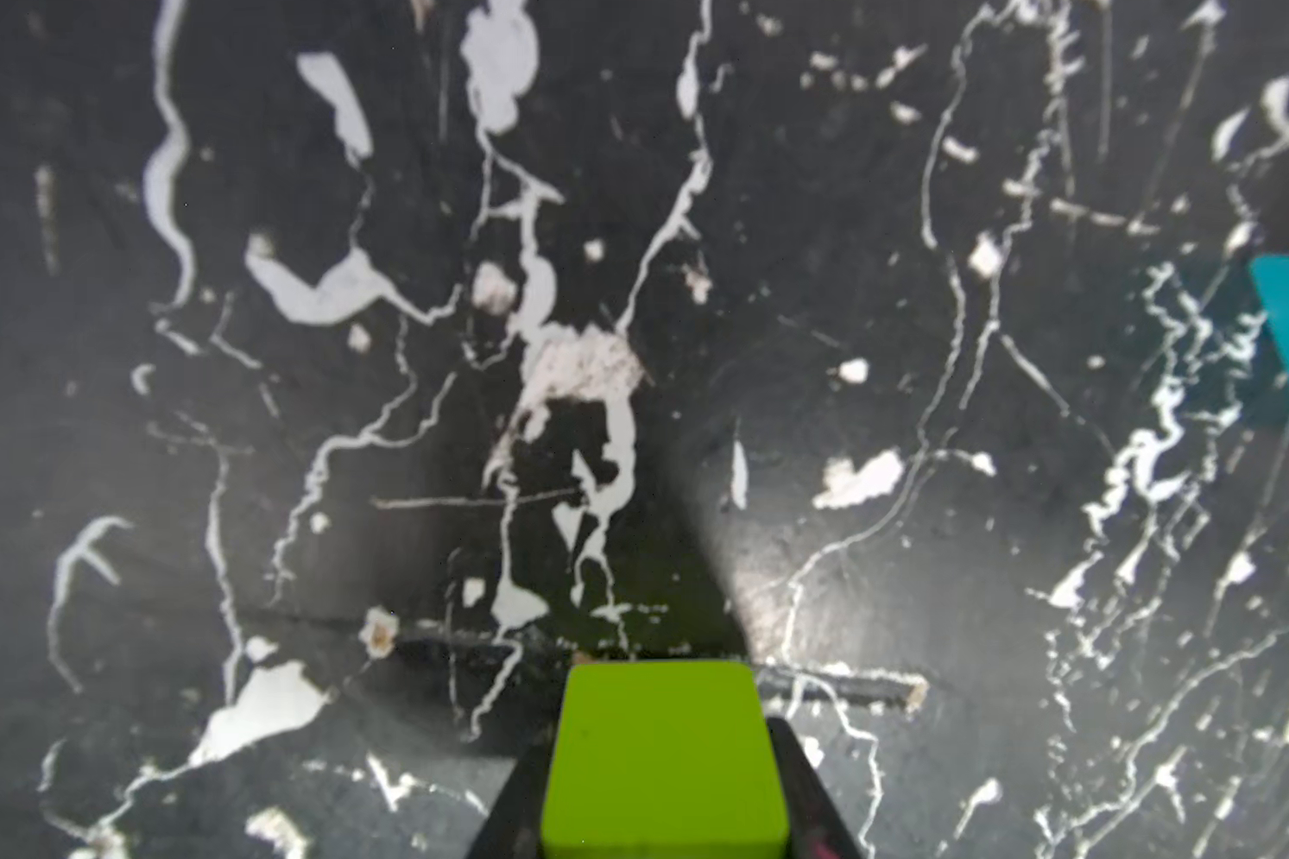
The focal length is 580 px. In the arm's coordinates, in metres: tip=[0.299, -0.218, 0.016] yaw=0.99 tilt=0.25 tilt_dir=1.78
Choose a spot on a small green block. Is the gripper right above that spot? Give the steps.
Small green block: at (665, 824)
Where the gripper would land: (663, 754)
Offset right in the picture ≈ -0.004 m
Offset up in the picture ≈ 0.014 m (measured in the arm's xy plane; from this camera angle, the point appears below the landing spot)
Picture right, in the arm's axes = (cos(yaw), sin(yaw)) = (cos(0.99), sin(0.99)) = (0.549, 0.836)
Picture up, in the arm's axes = (-sin(yaw), cos(yaw)) = (-0.836, 0.549)
Move = offset right * picture right + offset up * picture up = -0.004 * (0.549, 0.836) + 0.014 * (-0.836, 0.549) = (-0.014, 0.004) m
Goal = tip + move = (0.299, -0.218) + (-0.014, 0.004) = (0.285, -0.214) m
Length of the move = sqrt((-0.014)^2 + 0.004^2) = 0.015 m
Lined up (within 0.02 m)? 0.015 < 0.02, so yes
